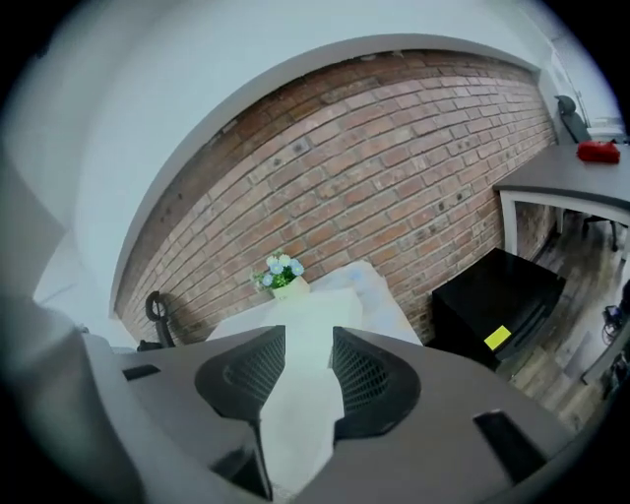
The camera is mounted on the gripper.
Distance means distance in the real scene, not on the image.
The distance separating the spot at pixel column 332, row 135 and the spot at pixel column 331, row 125 is roughly 37 mm.
The depth of the spot at pixel column 331, row 125 is 406 mm.
The Euclidean distance from the spot at pixel column 374, row 253 to the spot at pixel column 434, row 157 measures 435 mm.
